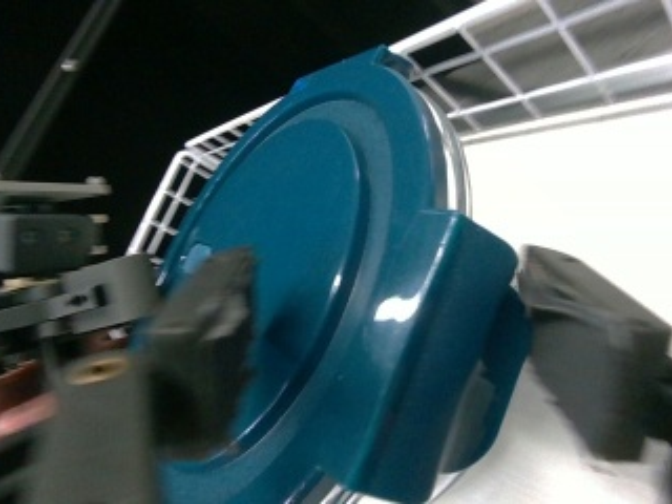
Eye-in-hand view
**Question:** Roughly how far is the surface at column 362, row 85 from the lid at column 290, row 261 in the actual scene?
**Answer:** roughly 6cm

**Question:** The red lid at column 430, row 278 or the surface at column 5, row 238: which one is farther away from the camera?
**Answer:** not found

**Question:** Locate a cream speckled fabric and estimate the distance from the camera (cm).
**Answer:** no cream speckled fabric in this image

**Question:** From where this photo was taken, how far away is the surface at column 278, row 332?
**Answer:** roughly 12cm

